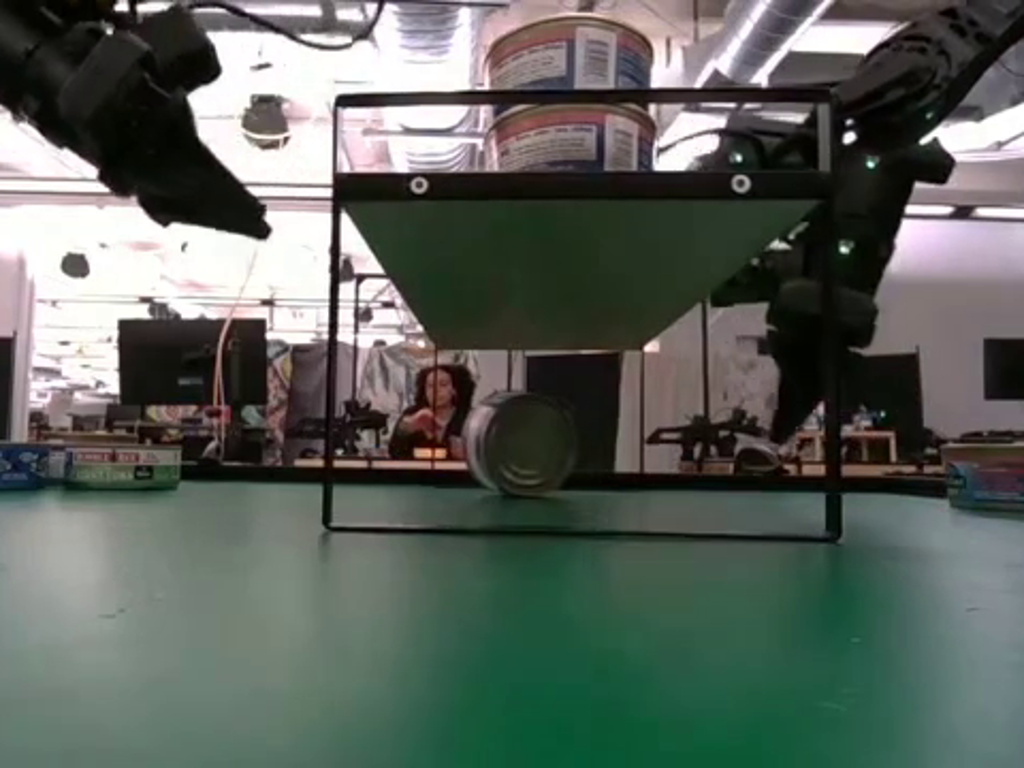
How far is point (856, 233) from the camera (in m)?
0.459
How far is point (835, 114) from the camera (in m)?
0.463
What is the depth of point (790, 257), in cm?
47.5
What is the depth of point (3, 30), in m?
0.398
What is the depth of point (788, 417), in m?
0.467
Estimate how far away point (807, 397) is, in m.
0.459
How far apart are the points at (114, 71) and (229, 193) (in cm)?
8.8
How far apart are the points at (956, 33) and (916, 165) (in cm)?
8.2
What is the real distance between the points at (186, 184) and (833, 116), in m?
0.417
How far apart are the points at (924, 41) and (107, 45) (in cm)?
48.7
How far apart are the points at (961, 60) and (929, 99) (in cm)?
2.8
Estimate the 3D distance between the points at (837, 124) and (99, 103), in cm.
44.9
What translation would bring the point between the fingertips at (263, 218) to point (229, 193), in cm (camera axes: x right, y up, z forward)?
-1.2, 0.8, -3.0
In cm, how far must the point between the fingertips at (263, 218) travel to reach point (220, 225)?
3.5
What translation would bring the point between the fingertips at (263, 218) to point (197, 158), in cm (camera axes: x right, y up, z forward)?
-2.9, 2.7, -3.6
